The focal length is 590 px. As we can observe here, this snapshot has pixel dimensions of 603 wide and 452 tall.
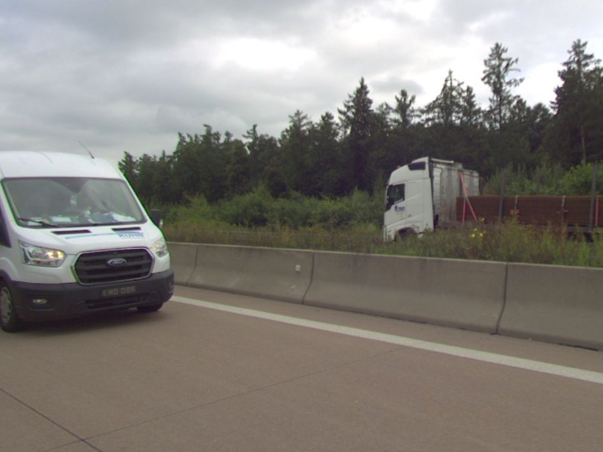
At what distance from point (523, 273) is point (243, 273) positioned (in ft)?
18.1

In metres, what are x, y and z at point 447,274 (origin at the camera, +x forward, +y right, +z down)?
(7.41, 1.90, 0.61)

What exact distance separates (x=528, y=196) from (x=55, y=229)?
45.3ft

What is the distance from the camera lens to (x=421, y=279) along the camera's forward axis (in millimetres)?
7768

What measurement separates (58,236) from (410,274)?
23.0 ft

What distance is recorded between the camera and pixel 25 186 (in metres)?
12.4

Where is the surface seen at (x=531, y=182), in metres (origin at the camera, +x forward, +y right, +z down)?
(20.47, 8.42, -1.52)

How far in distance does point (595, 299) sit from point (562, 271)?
46cm

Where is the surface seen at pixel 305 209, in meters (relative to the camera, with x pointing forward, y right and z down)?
(73.82, 0.83, -2.02)

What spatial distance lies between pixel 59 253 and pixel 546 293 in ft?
28.5

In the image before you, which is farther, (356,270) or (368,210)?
(368,210)

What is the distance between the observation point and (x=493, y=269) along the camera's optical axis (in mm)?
6874

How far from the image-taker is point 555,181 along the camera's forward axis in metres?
17.6

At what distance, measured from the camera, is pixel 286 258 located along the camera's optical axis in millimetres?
9961

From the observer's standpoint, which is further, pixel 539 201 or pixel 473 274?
pixel 539 201

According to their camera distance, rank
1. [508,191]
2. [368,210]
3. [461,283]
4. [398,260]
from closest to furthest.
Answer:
[461,283]
[398,260]
[508,191]
[368,210]

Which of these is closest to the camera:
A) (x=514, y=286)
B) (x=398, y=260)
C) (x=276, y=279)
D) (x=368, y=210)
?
(x=514, y=286)

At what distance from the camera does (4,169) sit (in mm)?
12971

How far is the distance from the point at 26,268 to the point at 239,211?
69.5 meters

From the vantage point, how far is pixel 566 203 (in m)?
17.4

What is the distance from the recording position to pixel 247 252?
10.8 m

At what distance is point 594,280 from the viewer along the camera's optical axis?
5.92m

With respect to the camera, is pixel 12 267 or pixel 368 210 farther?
pixel 368 210
